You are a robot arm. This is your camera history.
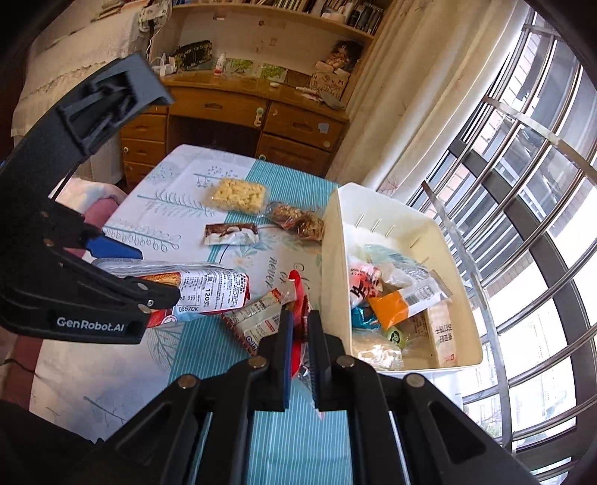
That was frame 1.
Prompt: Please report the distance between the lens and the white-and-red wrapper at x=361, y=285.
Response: 28.7 centimeters

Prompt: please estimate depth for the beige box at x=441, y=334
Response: 27.0 centimeters

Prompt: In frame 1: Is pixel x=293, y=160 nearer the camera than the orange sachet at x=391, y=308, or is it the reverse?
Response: The orange sachet at x=391, y=308

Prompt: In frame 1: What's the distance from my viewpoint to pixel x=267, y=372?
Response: 7.6 centimeters

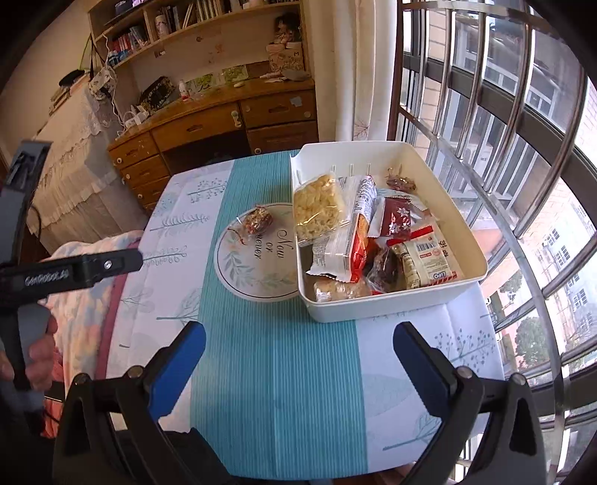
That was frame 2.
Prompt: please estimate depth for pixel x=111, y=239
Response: 62.0 centimeters

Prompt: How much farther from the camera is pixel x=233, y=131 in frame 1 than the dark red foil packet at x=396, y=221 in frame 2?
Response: 93.3 centimeters

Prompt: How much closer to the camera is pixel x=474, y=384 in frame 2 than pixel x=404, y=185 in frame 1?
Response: 46.8 centimeters

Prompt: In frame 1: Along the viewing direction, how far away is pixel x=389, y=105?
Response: 43.4 centimeters

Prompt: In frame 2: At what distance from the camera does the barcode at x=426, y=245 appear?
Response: 26.2 centimeters

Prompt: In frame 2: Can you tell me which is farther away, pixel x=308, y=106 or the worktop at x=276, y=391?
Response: Pixel x=308, y=106

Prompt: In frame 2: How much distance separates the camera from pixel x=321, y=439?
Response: 21.0 centimeters

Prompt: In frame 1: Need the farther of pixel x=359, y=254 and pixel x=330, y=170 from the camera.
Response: Pixel x=330, y=170

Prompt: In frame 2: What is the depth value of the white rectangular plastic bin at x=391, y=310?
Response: 26.9 centimeters

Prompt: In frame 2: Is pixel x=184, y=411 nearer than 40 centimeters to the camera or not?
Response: Yes

